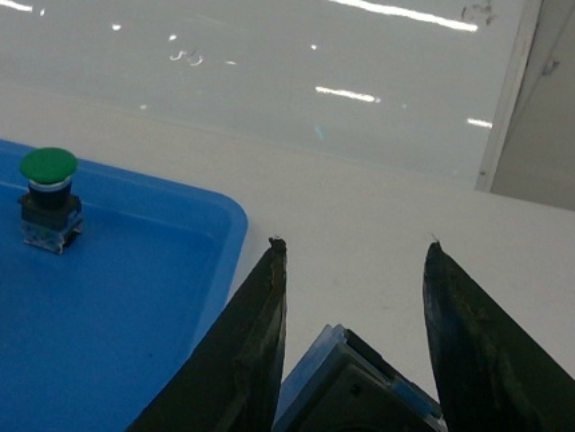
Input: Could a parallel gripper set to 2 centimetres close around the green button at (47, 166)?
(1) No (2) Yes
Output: (1) No
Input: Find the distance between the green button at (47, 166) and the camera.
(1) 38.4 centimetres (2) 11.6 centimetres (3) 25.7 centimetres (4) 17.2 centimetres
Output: (1) 38.4 centimetres
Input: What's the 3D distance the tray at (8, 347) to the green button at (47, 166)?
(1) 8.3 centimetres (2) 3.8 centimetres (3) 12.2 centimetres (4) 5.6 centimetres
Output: (3) 12.2 centimetres
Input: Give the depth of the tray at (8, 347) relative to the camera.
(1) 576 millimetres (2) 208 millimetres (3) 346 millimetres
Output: (3) 346 millimetres
